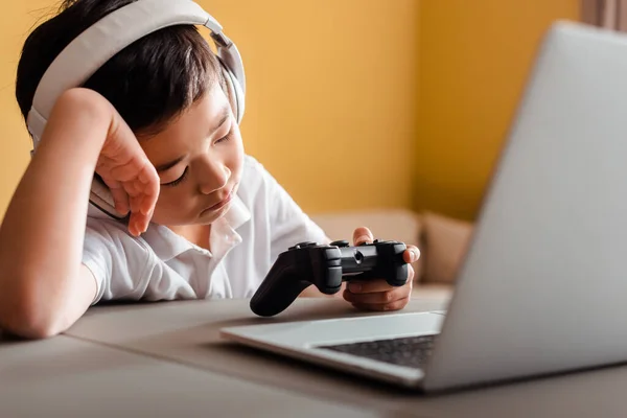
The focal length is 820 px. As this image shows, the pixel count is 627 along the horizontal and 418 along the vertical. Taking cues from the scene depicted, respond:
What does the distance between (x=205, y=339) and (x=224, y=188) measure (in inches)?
16.4

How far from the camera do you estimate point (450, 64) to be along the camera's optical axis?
12.0 ft

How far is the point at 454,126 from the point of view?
3.66 meters

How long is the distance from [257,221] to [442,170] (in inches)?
95.0

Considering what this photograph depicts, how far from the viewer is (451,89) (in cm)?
365

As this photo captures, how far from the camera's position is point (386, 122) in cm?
355

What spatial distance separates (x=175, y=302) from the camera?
38.5 inches

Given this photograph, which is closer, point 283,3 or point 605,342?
point 605,342

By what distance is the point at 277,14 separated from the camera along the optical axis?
9.59 feet

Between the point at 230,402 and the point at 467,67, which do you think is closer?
the point at 230,402

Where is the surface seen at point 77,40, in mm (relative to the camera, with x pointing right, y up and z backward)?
(-274, 196, -950)

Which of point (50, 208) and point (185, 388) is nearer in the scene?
point (185, 388)

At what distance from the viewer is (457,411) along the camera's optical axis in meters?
0.44

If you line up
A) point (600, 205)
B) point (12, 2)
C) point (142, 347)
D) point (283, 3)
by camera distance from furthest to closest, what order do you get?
point (283, 3) > point (12, 2) > point (142, 347) > point (600, 205)

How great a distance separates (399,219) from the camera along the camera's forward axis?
10.8 ft

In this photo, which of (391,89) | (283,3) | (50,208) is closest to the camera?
(50,208)

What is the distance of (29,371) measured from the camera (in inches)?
22.8

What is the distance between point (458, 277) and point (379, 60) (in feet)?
10.3

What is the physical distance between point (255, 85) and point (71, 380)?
7.87 ft

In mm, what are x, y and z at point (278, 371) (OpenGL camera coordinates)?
(-24, -110, -553)

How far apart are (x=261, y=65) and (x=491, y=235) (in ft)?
8.29

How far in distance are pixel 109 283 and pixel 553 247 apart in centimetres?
68

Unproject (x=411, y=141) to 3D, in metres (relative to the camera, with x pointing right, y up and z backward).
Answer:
(0.45, 0.31, -3.74)
